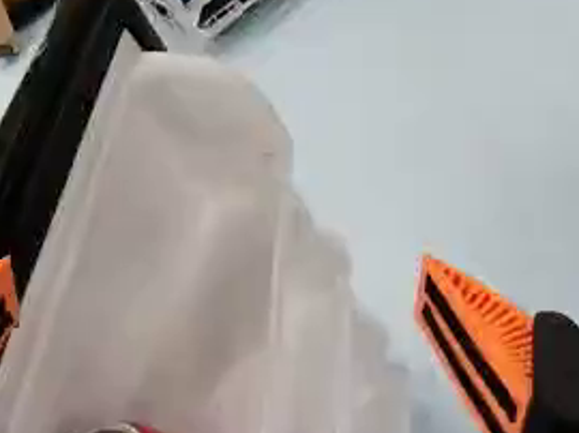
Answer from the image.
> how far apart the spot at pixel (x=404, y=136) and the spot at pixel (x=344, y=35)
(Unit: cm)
Roughly 38.0cm in a straight line.
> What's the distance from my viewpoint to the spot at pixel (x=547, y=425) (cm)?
12.7cm, roughly.
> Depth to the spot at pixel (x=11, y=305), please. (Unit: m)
Estimated at 0.170m.
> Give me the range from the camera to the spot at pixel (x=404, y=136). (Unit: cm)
Roughly 115.1cm from the viewpoint.
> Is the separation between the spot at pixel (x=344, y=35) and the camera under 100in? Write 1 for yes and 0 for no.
1
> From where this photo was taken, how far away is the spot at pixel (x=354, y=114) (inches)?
About 48.0in from the camera.
